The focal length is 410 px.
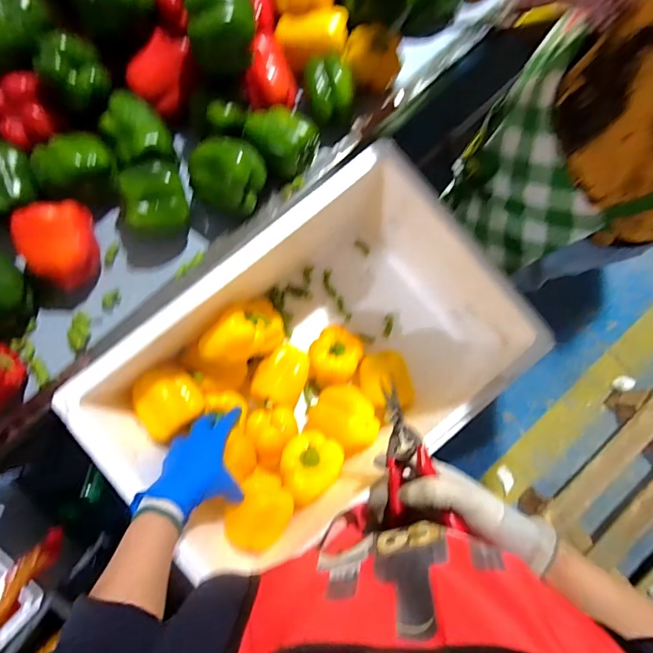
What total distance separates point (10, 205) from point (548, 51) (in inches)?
25.94

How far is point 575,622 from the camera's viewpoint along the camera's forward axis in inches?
9.18

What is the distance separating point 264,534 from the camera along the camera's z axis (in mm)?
555

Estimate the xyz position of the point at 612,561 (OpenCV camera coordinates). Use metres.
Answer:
(0.813, 0.667, 1.163)

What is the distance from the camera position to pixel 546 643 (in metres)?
0.213

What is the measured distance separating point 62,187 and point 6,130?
0.100m

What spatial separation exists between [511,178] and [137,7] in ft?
1.651

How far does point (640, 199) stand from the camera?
0.430 meters

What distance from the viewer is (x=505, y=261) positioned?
61.6cm

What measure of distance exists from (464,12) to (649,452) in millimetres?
1313

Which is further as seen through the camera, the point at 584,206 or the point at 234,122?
the point at 234,122

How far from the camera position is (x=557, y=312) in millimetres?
1301

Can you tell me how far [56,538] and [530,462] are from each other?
1399 millimetres

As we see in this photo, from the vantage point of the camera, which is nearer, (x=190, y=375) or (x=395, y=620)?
(x=395, y=620)

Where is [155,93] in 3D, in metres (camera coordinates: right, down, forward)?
(-0.220, -0.300, 0.526)

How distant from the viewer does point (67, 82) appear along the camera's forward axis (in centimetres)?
46.2

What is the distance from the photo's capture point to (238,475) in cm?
57.2

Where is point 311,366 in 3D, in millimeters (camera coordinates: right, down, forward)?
(-25, 66, 680)

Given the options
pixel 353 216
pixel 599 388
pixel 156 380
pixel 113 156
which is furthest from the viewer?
pixel 599 388

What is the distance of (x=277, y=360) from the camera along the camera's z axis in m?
0.673

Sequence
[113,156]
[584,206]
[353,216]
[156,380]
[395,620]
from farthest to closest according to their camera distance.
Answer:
[353,216], [156,380], [113,156], [584,206], [395,620]

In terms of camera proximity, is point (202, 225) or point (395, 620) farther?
point (202, 225)

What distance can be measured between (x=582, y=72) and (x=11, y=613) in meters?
1.512
